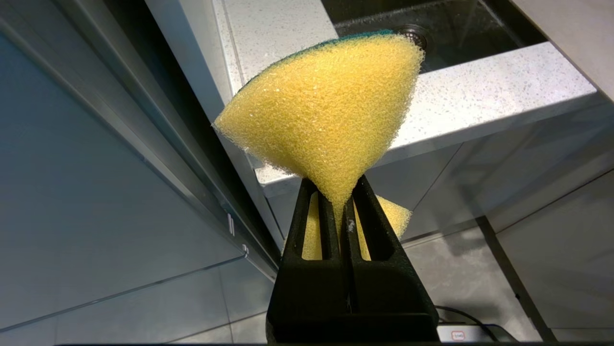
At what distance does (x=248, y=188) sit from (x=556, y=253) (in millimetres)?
866

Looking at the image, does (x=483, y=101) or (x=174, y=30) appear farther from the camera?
(x=483, y=101)

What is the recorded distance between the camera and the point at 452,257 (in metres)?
0.991

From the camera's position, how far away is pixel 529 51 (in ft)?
1.439

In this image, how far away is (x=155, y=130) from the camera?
19.9 centimetres

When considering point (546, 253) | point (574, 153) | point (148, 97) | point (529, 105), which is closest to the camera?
point (148, 97)

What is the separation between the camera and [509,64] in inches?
16.85

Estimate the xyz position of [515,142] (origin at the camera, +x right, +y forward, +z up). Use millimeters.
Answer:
(335, 504, 57)

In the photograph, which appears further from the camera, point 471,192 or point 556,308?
point 556,308

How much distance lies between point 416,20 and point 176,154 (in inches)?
30.69

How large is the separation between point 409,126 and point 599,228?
2.023 ft

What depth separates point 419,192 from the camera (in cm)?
59.7

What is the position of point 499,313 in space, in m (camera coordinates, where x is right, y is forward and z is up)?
(0.560, 0.916, -0.400)

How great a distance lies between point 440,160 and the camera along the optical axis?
48.2cm

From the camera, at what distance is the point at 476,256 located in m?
0.990

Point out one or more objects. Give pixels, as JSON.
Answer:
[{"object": "sponge", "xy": [326, 111]}]

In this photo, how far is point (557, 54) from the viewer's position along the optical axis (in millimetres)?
436

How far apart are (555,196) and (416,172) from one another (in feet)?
1.704
